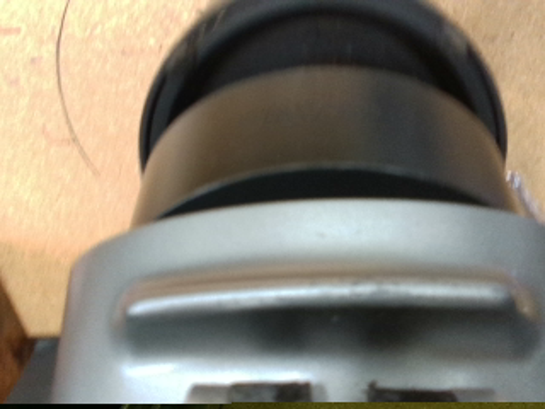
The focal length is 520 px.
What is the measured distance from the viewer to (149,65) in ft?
1.436

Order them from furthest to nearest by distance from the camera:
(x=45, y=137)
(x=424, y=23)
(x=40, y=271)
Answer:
(x=40, y=271), (x=45, y=137), (x=424, y=23)

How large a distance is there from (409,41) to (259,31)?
0.146 feet

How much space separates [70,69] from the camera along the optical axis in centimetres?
44.3

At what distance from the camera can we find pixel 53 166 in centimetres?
49.2

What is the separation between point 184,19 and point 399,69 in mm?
298

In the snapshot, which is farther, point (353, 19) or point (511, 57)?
point (511, 57)

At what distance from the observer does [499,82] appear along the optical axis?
0.430m

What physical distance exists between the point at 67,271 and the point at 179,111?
0.448 metres

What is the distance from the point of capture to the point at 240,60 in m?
0.162

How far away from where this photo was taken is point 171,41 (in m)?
0.427

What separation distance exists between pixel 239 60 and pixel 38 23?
0.336 metres

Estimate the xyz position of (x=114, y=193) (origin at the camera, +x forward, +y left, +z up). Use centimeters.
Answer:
(50.4, 16.1, 1.0)

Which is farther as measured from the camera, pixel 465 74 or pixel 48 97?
pixel 48 97

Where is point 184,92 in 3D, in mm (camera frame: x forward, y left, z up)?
(163, 30, 35)

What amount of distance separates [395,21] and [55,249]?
485 millimetres

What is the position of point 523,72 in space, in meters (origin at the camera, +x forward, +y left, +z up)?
(0.425, -0.196, 0.106)

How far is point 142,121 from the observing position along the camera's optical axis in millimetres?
167

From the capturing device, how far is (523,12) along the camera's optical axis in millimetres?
401

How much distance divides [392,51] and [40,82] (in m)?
0.382

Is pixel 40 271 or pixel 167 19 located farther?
pixel 40 271

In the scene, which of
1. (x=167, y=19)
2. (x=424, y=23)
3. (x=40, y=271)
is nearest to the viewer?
(x=424, y=23)

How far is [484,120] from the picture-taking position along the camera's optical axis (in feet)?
0.539
